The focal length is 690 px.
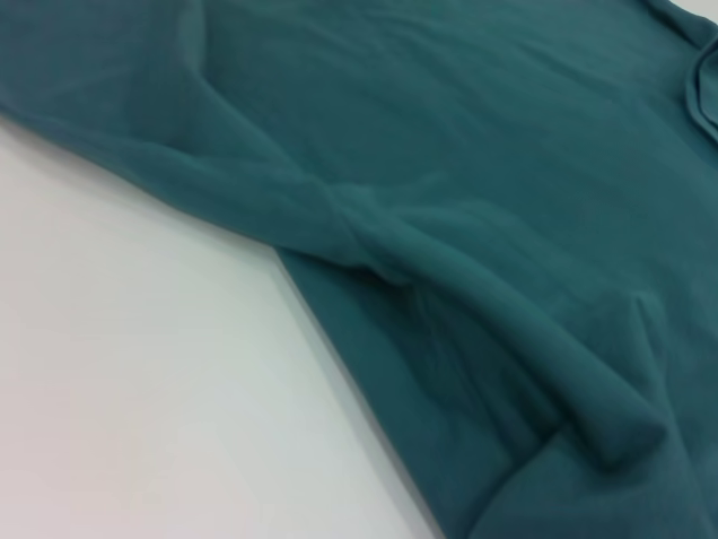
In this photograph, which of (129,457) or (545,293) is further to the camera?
(545,293)

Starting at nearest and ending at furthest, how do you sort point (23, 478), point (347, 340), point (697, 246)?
point (23, 478), point (347, 340), point (697, 246)

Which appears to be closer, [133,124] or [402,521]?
[402,521]

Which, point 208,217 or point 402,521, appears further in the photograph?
point 208,217

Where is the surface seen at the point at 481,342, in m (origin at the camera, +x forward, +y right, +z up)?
(0.266, 0.047, -0.028)

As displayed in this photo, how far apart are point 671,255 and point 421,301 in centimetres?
12.8

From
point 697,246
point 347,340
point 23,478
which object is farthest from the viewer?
point 697,246

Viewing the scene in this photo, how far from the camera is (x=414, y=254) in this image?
0.283 metres

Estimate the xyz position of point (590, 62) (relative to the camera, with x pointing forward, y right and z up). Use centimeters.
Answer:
(45.8, 15.2, 13.6)

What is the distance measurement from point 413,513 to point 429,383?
0.052 meters

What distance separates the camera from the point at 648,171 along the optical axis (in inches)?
14.72

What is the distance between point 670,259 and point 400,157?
0.455 feet

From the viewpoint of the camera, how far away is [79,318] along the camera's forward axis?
10.31 inches

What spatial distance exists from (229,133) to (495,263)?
147 mm

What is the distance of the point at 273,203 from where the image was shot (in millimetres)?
303

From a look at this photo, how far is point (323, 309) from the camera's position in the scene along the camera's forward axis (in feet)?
0.909

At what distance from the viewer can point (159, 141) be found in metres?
0.344

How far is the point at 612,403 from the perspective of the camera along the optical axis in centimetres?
23.5

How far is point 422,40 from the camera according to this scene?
1.503 ft

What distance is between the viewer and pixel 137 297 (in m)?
0.272

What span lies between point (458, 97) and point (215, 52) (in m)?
0.149

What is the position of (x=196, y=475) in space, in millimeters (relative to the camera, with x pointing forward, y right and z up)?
(222, -52, -66)

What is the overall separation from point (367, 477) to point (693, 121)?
0.316 m
